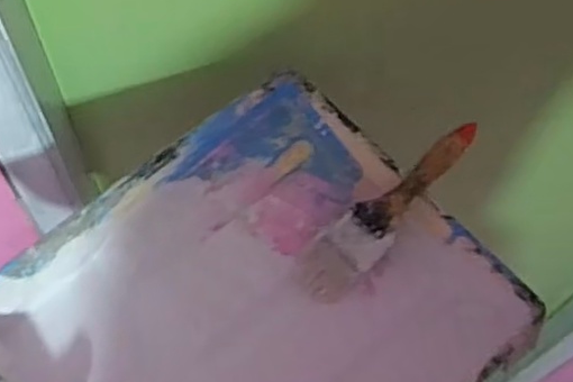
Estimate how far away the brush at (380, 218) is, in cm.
60.6
